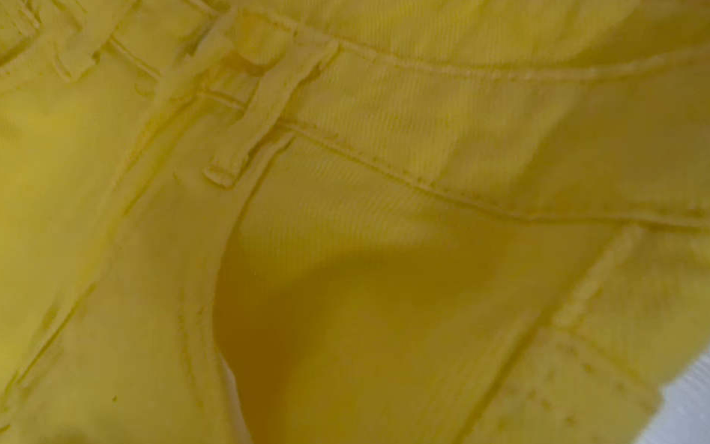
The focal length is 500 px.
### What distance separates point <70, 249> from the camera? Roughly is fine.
0.17 metres

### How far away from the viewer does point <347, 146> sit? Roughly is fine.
0.17 metres

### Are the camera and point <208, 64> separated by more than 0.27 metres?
no

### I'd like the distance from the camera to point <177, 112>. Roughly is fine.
0.17 metres

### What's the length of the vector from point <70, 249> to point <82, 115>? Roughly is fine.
0.05 metres

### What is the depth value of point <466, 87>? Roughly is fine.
0.17 metres

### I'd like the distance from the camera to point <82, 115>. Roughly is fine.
0.17 metres

